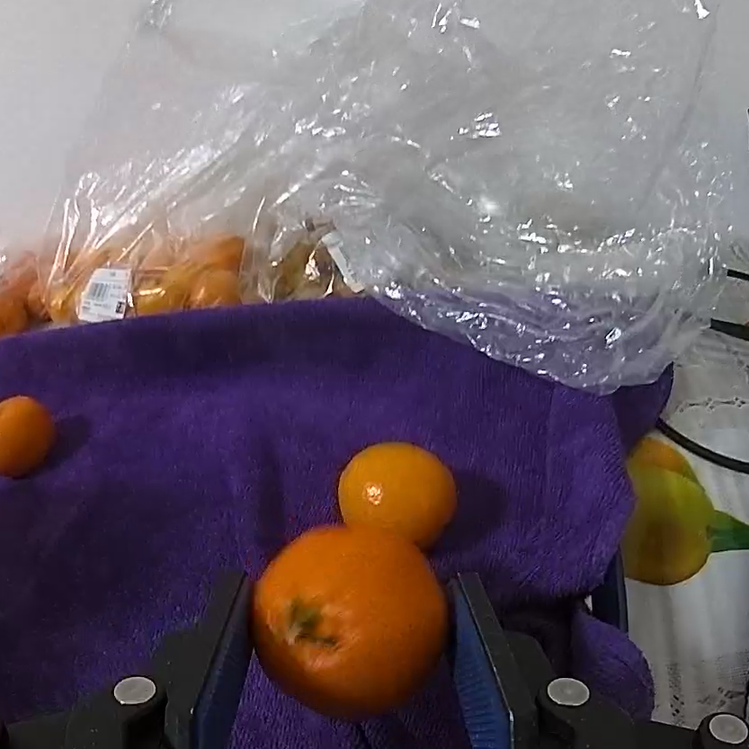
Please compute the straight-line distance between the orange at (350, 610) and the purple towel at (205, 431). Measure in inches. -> About 5.9 inches
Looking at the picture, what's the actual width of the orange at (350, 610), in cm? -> About 3.8 centimeters
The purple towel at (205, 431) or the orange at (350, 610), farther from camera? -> The purple towel
